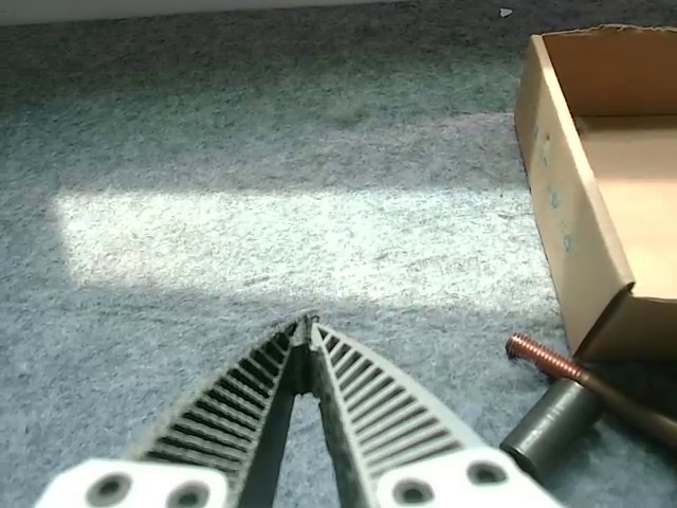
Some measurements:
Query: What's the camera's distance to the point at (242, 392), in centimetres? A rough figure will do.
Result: It's roughly 10 cm from the lens.
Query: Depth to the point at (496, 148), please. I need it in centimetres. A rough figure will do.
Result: Its depth is about 27 cm.
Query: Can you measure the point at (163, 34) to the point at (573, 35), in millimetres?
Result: Roughly 317 mm in a straight line.
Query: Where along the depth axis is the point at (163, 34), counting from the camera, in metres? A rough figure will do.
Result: Looks like 0.40 m.
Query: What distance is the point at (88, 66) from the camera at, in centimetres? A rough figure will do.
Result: 38 cm, roughly.
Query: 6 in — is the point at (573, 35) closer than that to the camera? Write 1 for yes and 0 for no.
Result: 0
